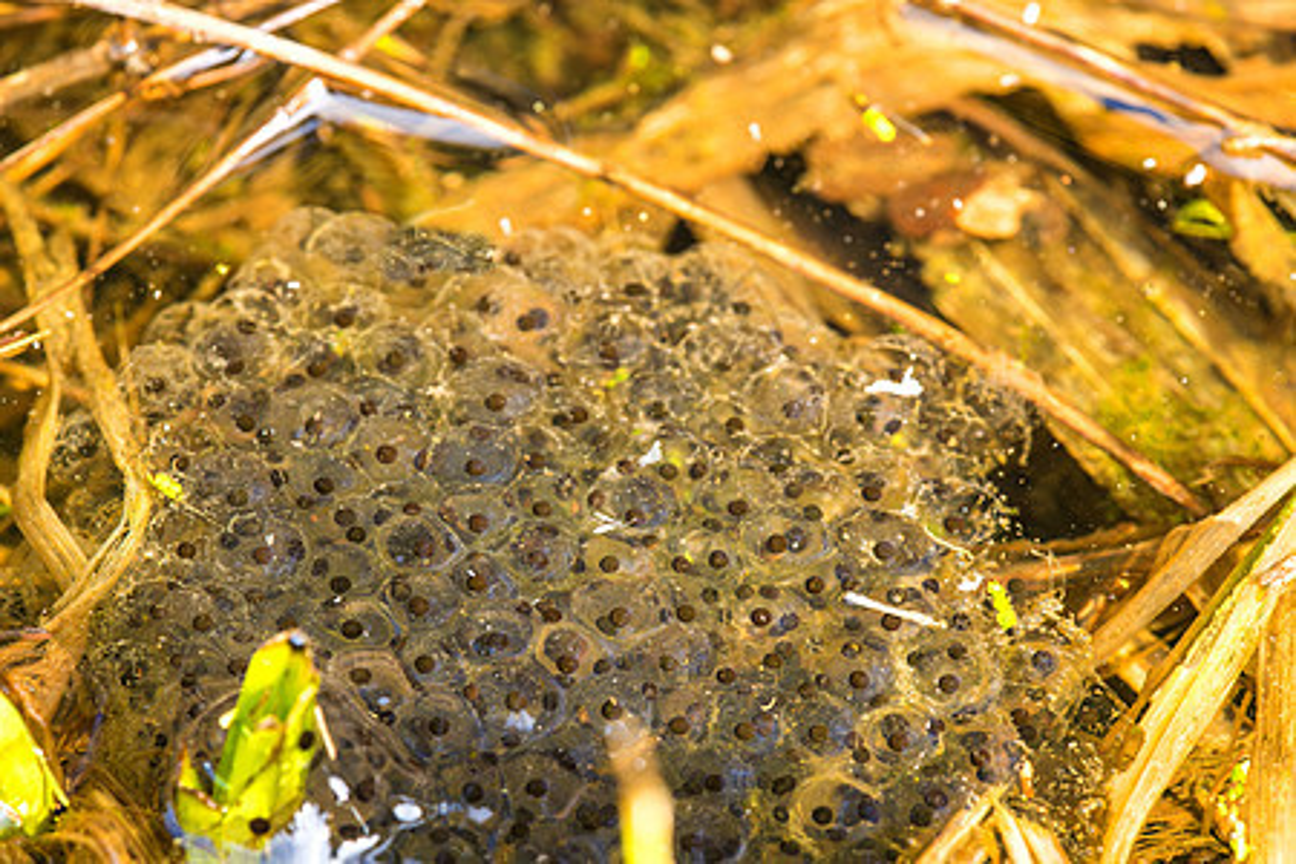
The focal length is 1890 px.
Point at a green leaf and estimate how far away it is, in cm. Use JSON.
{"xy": [257, 753], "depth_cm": 13.0}
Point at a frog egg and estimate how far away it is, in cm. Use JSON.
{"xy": [514, 312], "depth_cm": 16.6}
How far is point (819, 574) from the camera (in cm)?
15.5
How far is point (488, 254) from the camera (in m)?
0.173
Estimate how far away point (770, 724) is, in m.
0.147
